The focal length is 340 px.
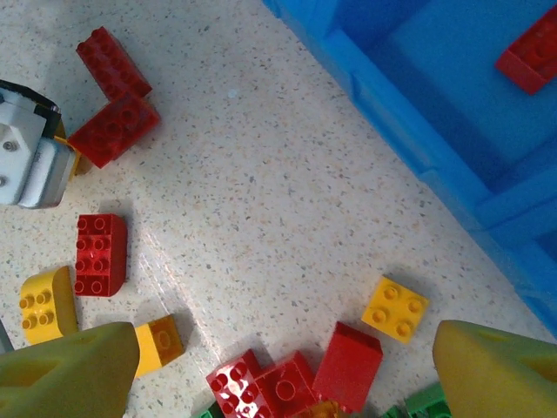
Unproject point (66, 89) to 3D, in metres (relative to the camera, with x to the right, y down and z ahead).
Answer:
(-0.194, -0.112, 0.306)

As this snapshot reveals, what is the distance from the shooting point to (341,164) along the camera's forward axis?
24.8 cm

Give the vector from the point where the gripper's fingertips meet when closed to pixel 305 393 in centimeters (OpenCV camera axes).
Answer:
(1.5, 8.2, 12.6)

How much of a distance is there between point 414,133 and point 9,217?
34.4 cm

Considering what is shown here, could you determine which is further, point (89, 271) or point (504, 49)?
point (89, 271)

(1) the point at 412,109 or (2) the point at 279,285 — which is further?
(2) the point at 279,285

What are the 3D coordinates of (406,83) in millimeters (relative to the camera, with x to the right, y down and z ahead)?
(90, -92, 241)

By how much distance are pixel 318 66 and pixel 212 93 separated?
0.086 meters

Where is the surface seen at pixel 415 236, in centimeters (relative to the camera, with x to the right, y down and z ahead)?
(9.3, 1.6, 23.2)

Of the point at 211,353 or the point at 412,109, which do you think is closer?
the point at 412,109

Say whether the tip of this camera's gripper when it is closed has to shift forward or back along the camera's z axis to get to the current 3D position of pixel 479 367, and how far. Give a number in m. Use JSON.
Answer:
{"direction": "back", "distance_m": 0.019}

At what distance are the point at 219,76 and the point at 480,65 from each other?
19.2 cm

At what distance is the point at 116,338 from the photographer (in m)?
0.083

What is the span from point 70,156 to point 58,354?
0.167 m

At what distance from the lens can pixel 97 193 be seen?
0.946 ft

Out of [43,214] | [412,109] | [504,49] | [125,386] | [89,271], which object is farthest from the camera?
[43,214]

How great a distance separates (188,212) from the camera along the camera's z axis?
0.269 meters

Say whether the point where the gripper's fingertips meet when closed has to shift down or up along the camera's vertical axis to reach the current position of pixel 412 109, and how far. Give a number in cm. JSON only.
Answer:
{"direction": "up", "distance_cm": 9.2}

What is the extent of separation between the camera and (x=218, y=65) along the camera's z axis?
0.907ft

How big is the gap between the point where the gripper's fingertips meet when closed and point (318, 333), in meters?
0.157

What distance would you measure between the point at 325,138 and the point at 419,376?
0.175m

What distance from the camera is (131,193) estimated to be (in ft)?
0.924

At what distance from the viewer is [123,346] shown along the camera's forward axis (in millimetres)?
86

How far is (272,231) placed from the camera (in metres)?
0.253

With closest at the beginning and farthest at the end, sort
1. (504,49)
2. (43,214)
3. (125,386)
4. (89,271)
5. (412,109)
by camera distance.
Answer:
(125,386)
(412,109)
(504,49)
(89,271)
(43,214)

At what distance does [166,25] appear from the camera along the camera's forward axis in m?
0.291

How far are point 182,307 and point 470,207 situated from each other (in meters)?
0.209
